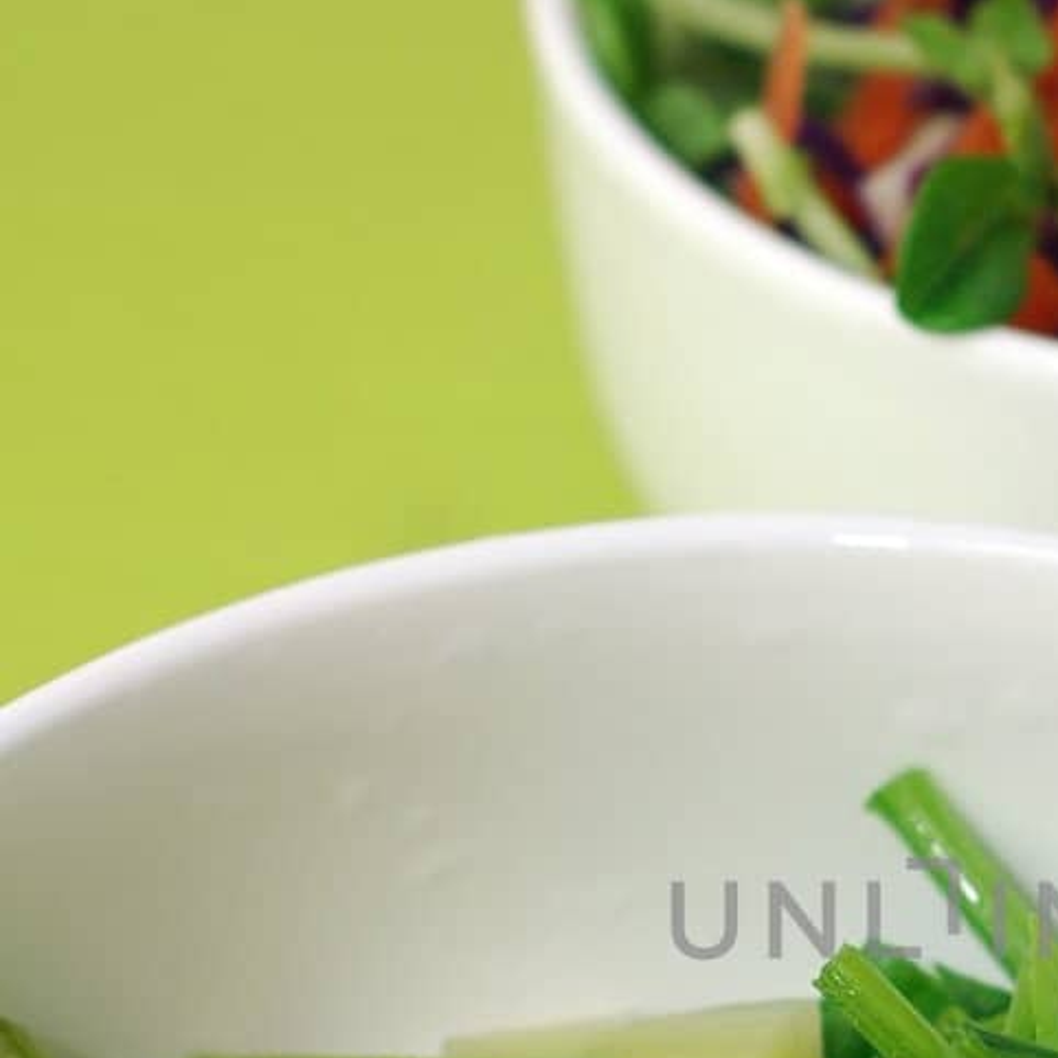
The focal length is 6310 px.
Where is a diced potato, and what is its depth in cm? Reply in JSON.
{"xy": [672, 1043], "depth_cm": 40.9}
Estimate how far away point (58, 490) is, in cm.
51.2
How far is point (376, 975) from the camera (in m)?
0.425
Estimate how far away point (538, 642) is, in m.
0.416
